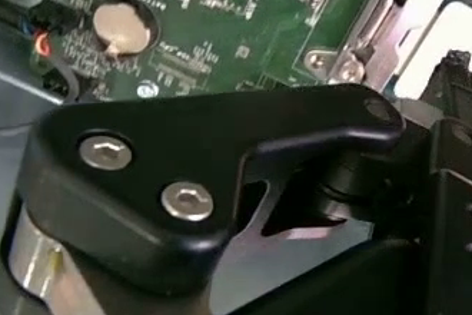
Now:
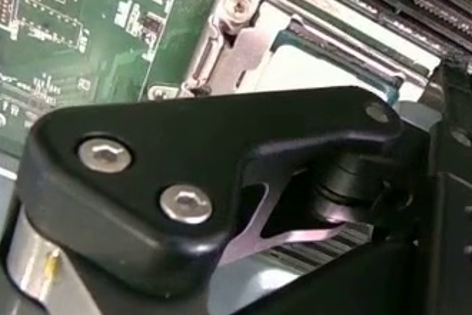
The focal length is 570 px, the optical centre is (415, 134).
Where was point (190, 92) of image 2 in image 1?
[352, 54]
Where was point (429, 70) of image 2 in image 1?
out of view
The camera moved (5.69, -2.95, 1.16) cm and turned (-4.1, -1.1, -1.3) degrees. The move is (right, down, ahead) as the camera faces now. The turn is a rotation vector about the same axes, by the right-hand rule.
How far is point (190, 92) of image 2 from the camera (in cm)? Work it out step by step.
In image 1: (352, 54)
Lens distortion: small
With the camera's turn undone = (352, 54) rotated by (4.1, 1.1, 1.3) degrees = (365, 11)
Parallax in x = 365 - 190 = 175 px
Pixels from centre = 365 - 415 = -50 px
Depth = (focal length × move right - pixels from centre × move ahead) / parallax = (570 × 5.69 - (-50) × 1.16) / 175 = (3243.3 - (-58)) / 175 = 3301.3 / 175 = 18.9 cm
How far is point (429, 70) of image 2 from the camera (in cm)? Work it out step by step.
In image 1: out of view, so can't triangulate
Estimated depth ≈ 18.2 cm
